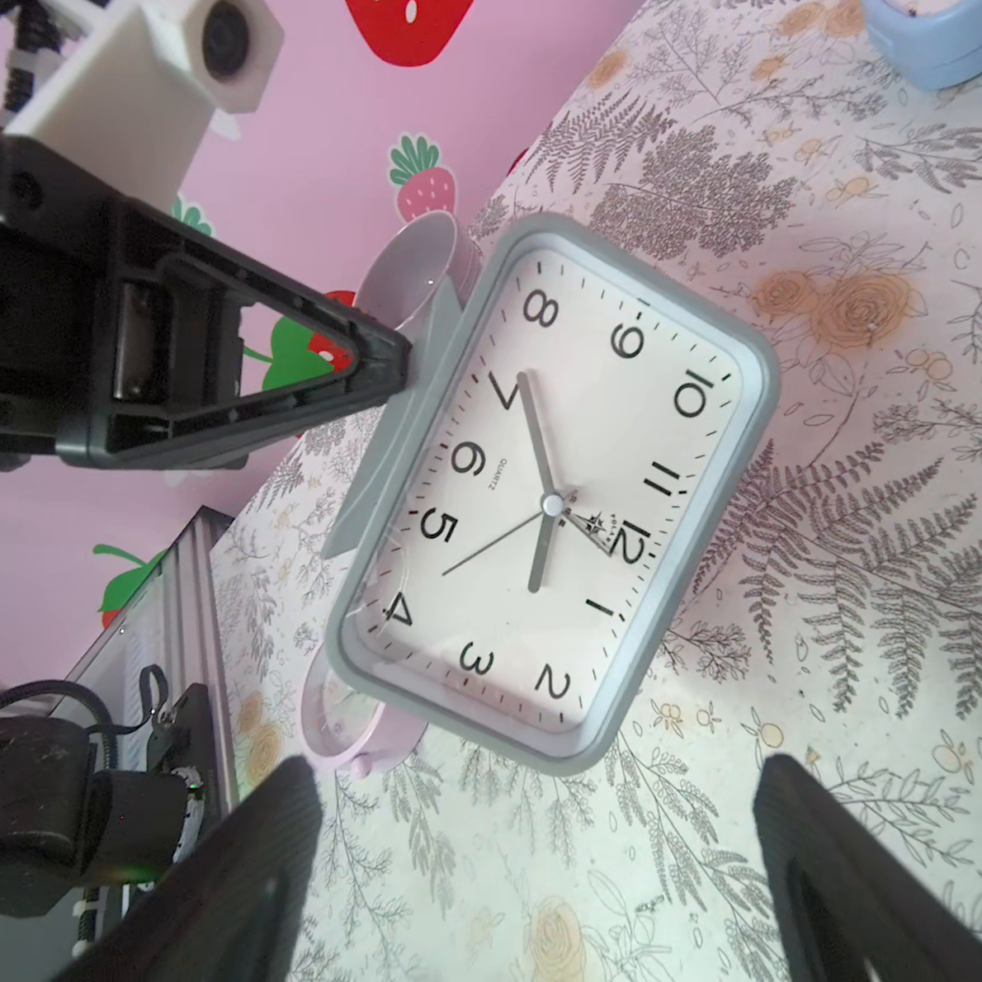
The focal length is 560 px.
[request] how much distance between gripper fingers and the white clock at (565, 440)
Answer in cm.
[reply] 9.2
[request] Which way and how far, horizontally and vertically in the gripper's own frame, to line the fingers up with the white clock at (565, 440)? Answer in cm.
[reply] right 0.7, up 2.4
